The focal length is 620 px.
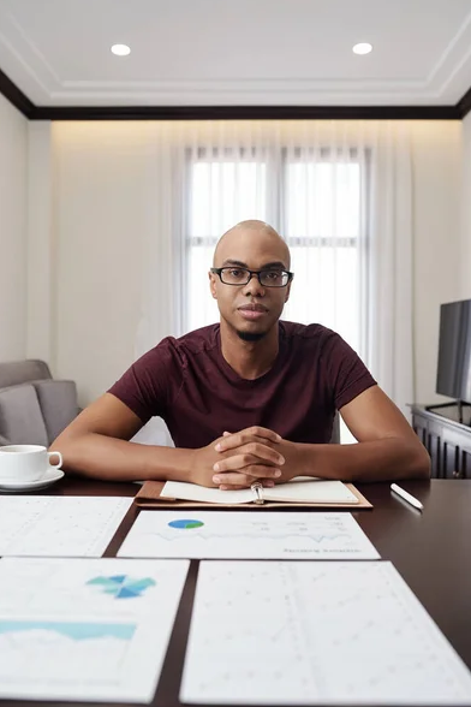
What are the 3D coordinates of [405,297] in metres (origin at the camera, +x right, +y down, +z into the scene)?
(1.24, -0.41, 4.51)

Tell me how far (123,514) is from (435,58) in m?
3.69

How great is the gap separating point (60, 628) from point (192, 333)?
1.31 m

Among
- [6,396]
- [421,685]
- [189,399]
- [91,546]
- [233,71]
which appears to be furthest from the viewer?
[233,71]

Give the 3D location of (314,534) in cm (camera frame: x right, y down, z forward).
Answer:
(11, 25, 86)

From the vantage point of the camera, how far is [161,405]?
1.66 metres

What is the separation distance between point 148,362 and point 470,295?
3.20 metres

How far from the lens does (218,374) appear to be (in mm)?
1653

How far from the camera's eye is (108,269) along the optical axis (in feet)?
15.2

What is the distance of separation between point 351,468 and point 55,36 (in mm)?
3293

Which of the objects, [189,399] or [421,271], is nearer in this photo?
[189,399]

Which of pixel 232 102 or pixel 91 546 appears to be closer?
pixel 91 546

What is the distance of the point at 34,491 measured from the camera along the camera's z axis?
1149mm

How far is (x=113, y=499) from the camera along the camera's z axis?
1.08 metres

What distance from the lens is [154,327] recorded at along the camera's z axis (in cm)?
456

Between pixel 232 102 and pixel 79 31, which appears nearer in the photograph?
pixel 79 31

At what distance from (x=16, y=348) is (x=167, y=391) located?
3044 millimetres

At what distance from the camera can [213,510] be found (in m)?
1.01

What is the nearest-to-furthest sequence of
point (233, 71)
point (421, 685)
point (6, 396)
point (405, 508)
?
point (421, 685) < point (405, 508) < point (6, 396) < point (233, 71)

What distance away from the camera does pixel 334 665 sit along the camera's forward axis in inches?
19.7

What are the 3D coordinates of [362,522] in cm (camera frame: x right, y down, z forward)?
(19, 26, 94)

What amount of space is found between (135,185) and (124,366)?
134 cm

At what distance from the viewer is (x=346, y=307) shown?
453 centimetres
